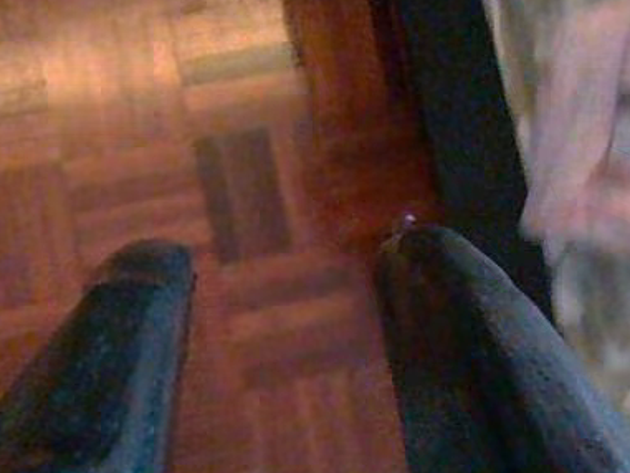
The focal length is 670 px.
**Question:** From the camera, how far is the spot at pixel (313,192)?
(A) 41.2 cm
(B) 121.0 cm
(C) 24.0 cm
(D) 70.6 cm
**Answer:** D

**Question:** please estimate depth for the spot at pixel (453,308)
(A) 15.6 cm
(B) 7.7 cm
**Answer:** B

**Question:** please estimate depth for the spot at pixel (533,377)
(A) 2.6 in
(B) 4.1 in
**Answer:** A

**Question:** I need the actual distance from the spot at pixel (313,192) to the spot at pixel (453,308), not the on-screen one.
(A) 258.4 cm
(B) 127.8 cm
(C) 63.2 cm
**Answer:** C

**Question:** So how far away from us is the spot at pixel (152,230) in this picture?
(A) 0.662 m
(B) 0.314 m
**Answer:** A

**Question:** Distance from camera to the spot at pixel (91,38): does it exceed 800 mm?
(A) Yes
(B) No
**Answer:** B

